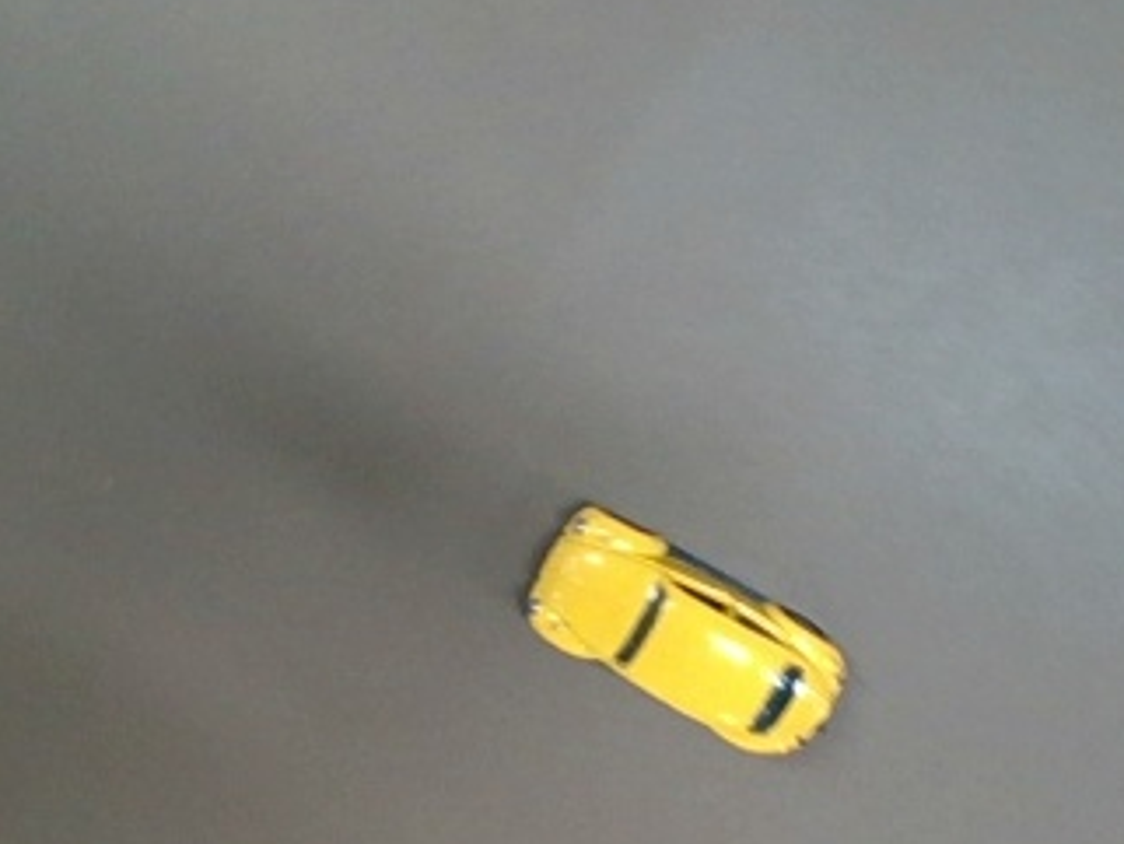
Query: Can you tell whether the yellow beetle car located at (625, 600) is broader than 0.094 meters? True or false?
Result: False.
Query: In this picture, how far from the camera is the yellow beetle car located at (625, 600)? A rough figure will do. Answer in a sentence.
Result: The distance from the camera to the yellow beetle car located at (625, 600) is 0.42 meters.
